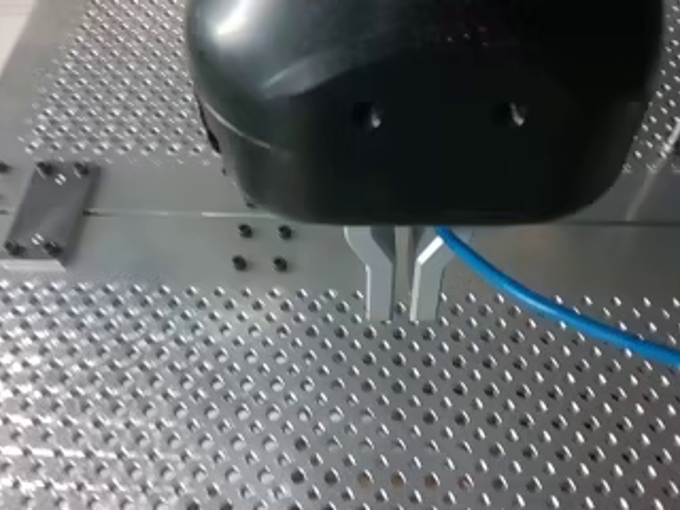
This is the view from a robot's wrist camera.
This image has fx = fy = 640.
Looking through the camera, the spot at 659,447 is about 39 cm away.
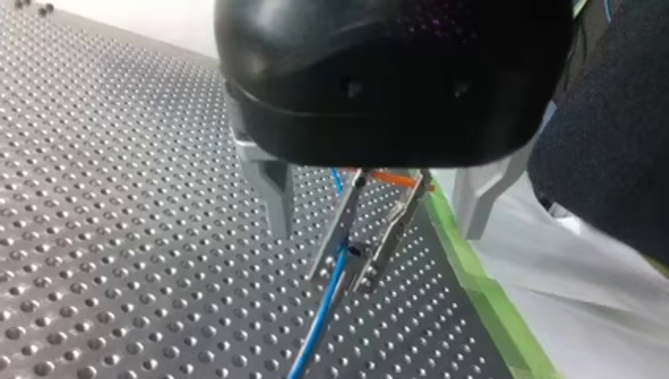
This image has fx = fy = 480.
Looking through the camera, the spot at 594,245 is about 75 cm away.
